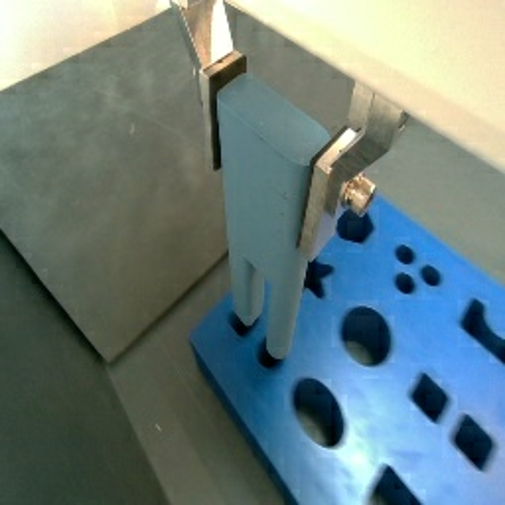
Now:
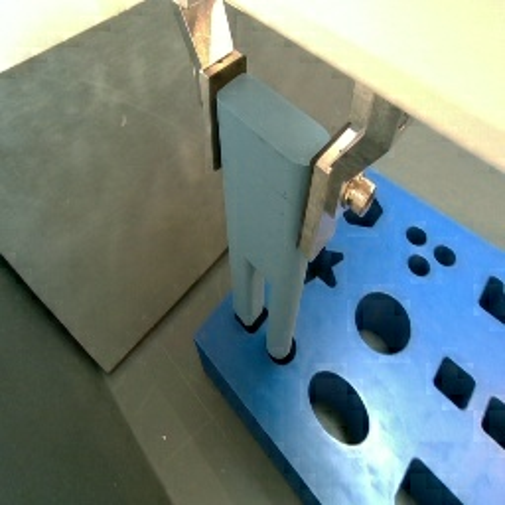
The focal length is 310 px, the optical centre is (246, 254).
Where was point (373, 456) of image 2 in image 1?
[347, 460]
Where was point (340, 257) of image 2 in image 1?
[330, 270]
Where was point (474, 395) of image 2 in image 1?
[448, 411]
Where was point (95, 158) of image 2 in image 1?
[104, 163]
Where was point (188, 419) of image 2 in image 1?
[181, 412]
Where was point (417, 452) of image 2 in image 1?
[388, 459]
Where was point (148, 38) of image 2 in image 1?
[158, 51]
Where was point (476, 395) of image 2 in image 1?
[450, 411]
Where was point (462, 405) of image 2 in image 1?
[436, 419]
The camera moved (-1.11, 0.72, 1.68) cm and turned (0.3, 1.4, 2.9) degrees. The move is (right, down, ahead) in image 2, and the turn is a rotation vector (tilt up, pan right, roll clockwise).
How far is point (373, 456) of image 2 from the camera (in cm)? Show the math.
In image 1: (347, 460)
Lens distortion: small, but non-square pixels can throw off triangulation
Depth ≈ 19.9 cm
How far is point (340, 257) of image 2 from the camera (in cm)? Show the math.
In image 1: (330, 270)
Lens distortion: small
Corrected for the turn = (330, 270) rotated by (-0.3, -1.4, -2.9) degrees = (323, 267)
Shift in x = 323 - 340 = -17 px
Pixels from centre = 323 - 246 = 77 px
Depth = (focal length × move right - pixels from centre × move ahead) / shift = (310 × (-1.11) - 77 × 1.68) / (-17) = (-344.1 - 129.36) / (-17) = -473.46 / (-17) = 27.9 cm
